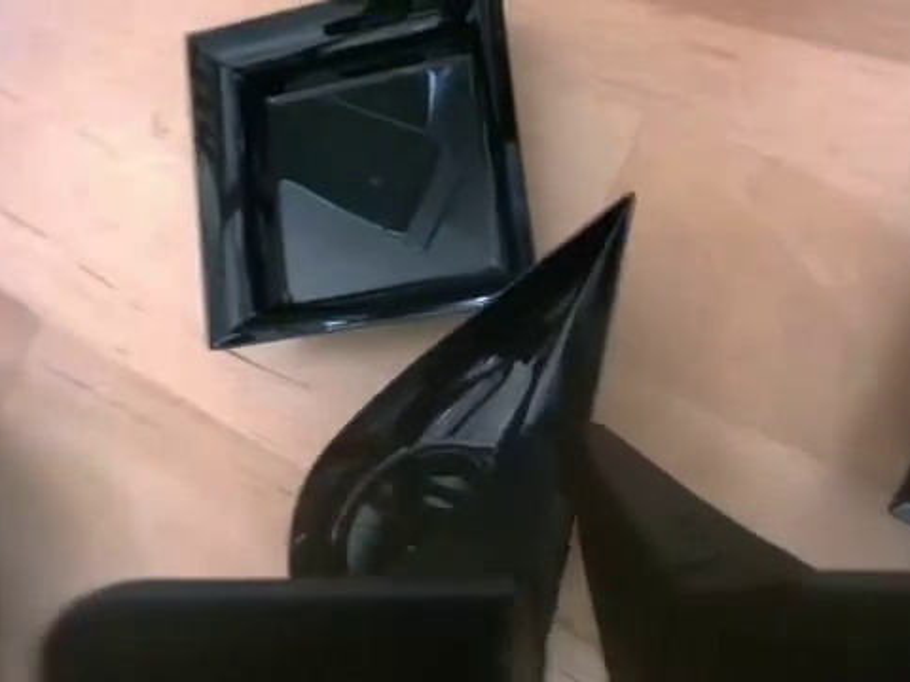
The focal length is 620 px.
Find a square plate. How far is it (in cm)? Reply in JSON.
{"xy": [364, 186], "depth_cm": 12.7}
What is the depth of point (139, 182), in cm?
14.3
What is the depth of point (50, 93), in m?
0.149
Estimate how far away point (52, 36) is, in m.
0.150
